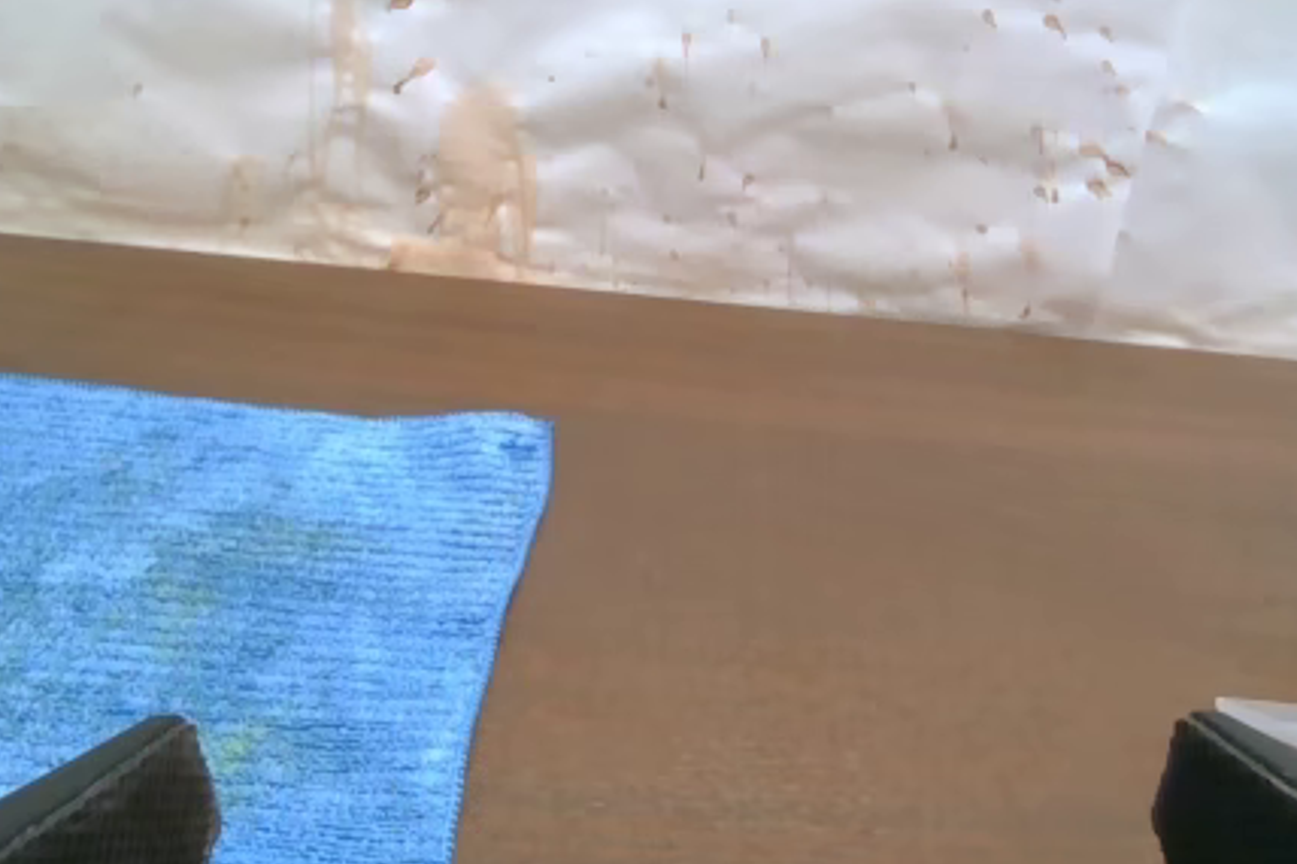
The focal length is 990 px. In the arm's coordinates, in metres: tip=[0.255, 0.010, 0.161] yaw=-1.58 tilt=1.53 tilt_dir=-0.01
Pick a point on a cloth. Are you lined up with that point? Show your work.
Cloth: at (110, 592)
Going straight down, the gripper lands: below the image
Offset right in the image ~ -0.190 m
Offset up in the image ~ 0.189 m
Image right, in the arm's axes = (cos(yaw), sin(yaw)) = (cos(-1.58), sin(-1.58)) = (-0.009, -1.000)
Image up, in the arm's axes = (-sin(yaw), cos(yaw)) = (1.000, -0.009)
Move = offset right * image right + offset up * image up = -0.190 * (-0.009, -1.000) + 0.189 * (1.000, -0.009) = (0.191, 0.188) m
New position = tip + move = (0.255, 0.010) + (0.191, 0.188) = (0.446, 0.198) m
Distance to move = sqrt(0.191**2 + 0.188**2) = 0.268 m
Lined up (within 0.02 m)? 0.268 >= 0.02, so no
